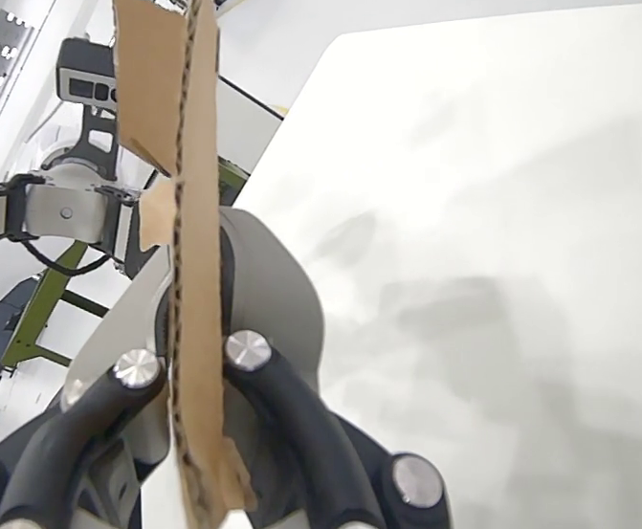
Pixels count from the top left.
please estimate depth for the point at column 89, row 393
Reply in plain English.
Its depth is about 0.074 m.
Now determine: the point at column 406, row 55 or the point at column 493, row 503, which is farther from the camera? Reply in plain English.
I think the point at column 406, row 55.
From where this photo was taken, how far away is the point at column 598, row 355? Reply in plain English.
It's about 0.227 m away.
